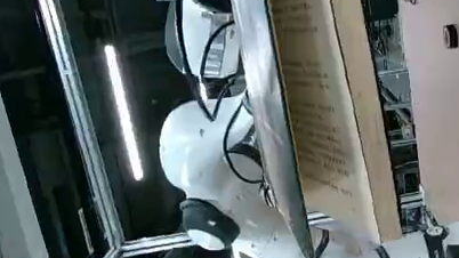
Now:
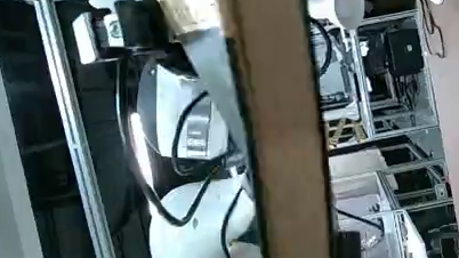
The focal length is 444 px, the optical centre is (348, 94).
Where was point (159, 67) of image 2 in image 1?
[185, 1]
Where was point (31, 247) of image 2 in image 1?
[14, 169]
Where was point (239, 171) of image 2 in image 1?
[238, 90]
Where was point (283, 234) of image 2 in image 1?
moved
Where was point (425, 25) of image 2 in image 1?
out of view
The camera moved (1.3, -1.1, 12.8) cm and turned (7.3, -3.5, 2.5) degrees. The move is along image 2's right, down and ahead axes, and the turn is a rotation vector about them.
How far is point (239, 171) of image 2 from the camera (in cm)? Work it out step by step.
In image 1: (238, 90)
Lens distortion: small
Without the rotation = (238, 90) rotated by (-7.3, 3.5, -2.5) degrees = (267, 151)
Shift in x = 267 - 239 = 28 px
Pixels from centre = 267 - 348 = -81 px
Depth = (focal length · move right - pixels from centre · move ahead) / shift = (444 · 1.3 - (-81) · 12.8) / 28 = (577.2 - (-1036.8)) / 28 = 1614 / 28 = 57.6 cm
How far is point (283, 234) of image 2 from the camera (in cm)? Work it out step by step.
In image 1: it moved, so can't triangulate
Estimated depth ≈ 8.3 cm
